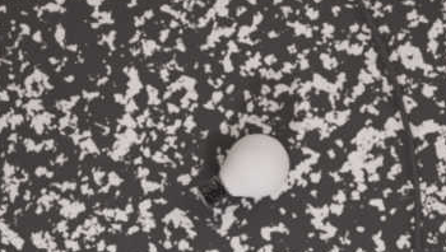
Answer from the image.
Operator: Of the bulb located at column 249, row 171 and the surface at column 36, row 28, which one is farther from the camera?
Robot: surface at column 36, row 28
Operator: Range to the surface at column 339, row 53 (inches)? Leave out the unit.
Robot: 15.8
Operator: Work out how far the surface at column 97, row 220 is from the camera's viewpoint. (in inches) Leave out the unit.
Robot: 16.4
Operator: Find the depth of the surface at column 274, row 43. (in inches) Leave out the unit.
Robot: 16.0
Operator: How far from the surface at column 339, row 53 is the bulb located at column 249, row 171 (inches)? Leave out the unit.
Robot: 3.9
